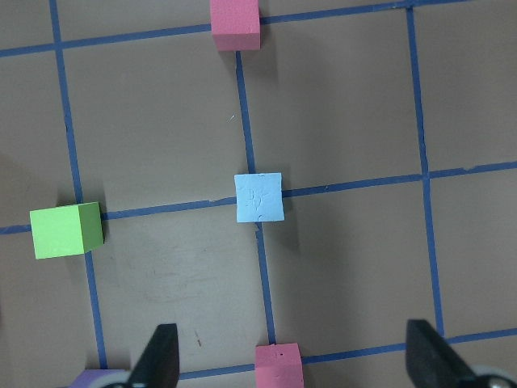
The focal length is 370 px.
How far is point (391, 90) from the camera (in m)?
0.515
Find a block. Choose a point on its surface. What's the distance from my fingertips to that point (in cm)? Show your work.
Where the fingertips would meet: pixel (289, 329), depth ≈ 16.0 cm
Block: pixel (259, 190), depth ≈ 46.5 cm
Ahead = object depth - fingertip depth = 46.5 - 16.0 = 30.5 cm
Right of the fingertips ≈ -1.5 cm
Down from the fingertips ≈ -6.2 cm
Distance = sqrt(ahead^2 + right^2 + down^2) = sqrt(30.5^2 + (-1.5)^2 + (-6.2)^2) = 31.2 cm
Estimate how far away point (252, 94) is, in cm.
51.2
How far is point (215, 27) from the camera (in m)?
0.458
